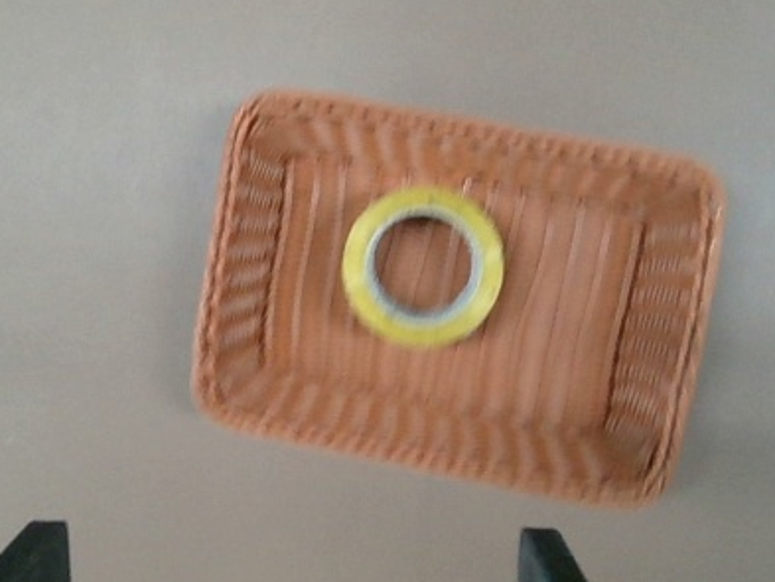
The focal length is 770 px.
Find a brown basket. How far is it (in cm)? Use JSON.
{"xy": [563, 399], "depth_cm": 58.8}
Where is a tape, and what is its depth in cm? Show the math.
Location: (405, 326)
Endpoints: (342, 266), (503, 266)
Size in pixels = 503 − 342 = 161 px
Actual size ≈ 11.5 cm
Distance from the camera = focal length × actual size / size in pixels = 770 × 11.5 / 161 = 55.0 cm
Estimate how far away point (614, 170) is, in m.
0.521
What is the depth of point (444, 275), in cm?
59.3
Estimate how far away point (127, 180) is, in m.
0.615
